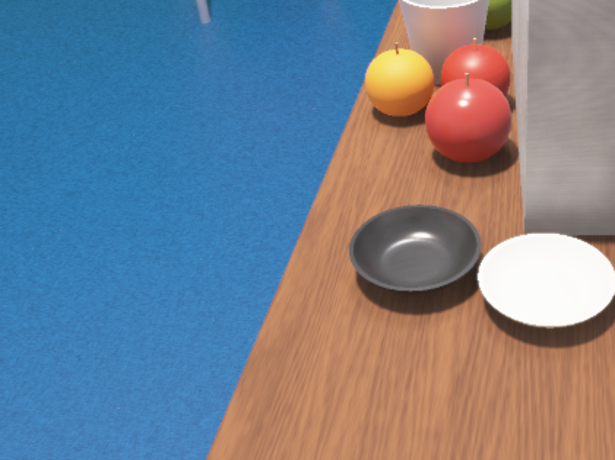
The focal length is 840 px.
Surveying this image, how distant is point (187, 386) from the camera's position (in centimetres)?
136.7

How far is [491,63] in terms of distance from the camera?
68.3cm

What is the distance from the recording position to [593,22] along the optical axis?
0.47 meters

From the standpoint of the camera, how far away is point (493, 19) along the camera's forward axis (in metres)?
0.81

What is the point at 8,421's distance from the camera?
4.490 feet

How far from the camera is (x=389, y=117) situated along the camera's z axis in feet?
2.40

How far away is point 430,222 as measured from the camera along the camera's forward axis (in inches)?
23.27

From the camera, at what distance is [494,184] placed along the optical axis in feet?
2.08
